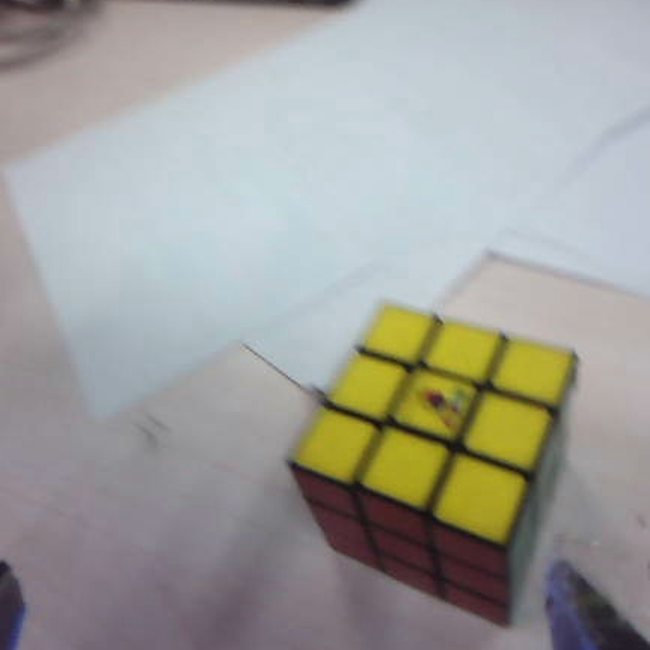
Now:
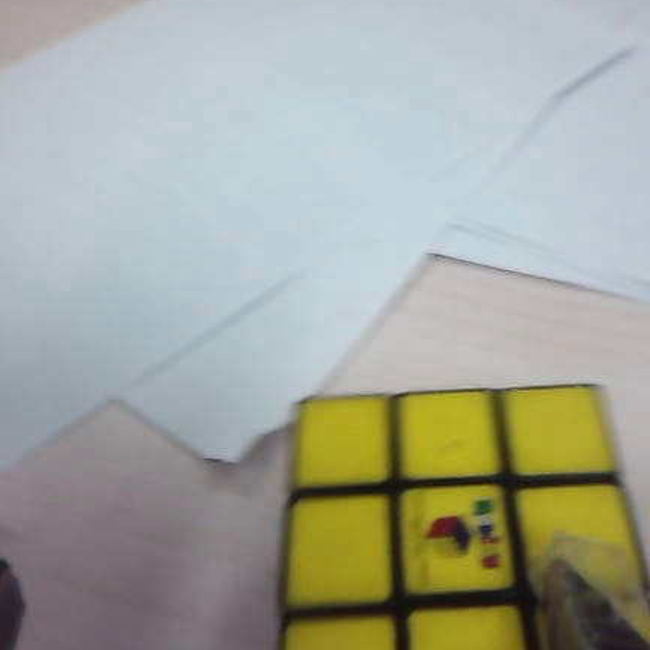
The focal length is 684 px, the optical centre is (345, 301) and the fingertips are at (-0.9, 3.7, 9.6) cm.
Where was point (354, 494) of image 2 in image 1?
[389, 362]
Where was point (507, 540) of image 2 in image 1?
[464, 415]
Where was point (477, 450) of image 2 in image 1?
[475, 364]
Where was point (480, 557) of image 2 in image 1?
[443, 417]
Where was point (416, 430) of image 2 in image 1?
[444, 342]
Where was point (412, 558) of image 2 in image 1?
[404, 404]
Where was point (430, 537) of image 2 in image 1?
[420, 397]
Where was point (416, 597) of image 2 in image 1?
[397, 423]
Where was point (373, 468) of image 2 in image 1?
[409, 353]
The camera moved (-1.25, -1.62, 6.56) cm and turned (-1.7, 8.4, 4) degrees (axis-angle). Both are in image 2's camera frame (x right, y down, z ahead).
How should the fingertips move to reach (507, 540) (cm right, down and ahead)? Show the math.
Match in image 1: (464, 415)
Lens distortion: small
Without the rotation = (464, 415) rotated by (1.7, -8.4, -4) degrees = (369, 388)
Parallax in y = 388 - 540 = -152 px
Pixels from centre = 388 - 301 = 87 px
Depth = (focal length × move down - pixels from centre × move ahead) / parallax = (684 × (-1.62) - 87 × 6.56) / (-152) = (-1108.08 - 570.72) / (-152) = -1678.8 / (-152) = 11.0 cm
Right of the camera = (x - centre x) × depth / focal length = (507 - 345) × 11.0 / 684 = 2.6 cm
Down from the camera = (y - centre y) × depth / focal length = (540 - 301) × 11.0 / 684 = 3.8 cm
From the fingertips = (right, down, depth) - fingertips = (2.6, 3.8, 11.0) - (-0.9, 3.7, 9.6) = (3.5, 0.1, 1.4) cm
Between the fingers? maybe
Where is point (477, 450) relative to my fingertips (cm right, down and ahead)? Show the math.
Match in image 1: (475, 364)
Lens distortion: small
Without the rotation = (475, 364) rotated by (1.7, -8.4, -4) degrees = (376, 337)
Parallax in y = 337 - 450 = -113 px
Pixels from centre = 337 - 301 = 36 px
Depth = (focal length × move down - pixels from centre × move ahead) / parallax = (684 × (-1.62) - 36 × 6.56) / (-113) = (-1108.08 - 236.16) / (-113) = -1344.24 / (-113) = 11.9 cm
Right of the camera = (x - centre x) × depth / focal length = (477 - 345) × 11.9 / 684 = 2.3 cm
Down from the camera = (y - centre y) × depth / focal length = (450 - 301) × 11.9 / 684 = 2.6 cm
From the fingertips = (right, down, depth) - fingertips = (2.3, 2.6, 11.9) - (-0.9, 3.7, 9.6) = (3.2, -1.1, 2.3) cm
Between the fingers? no
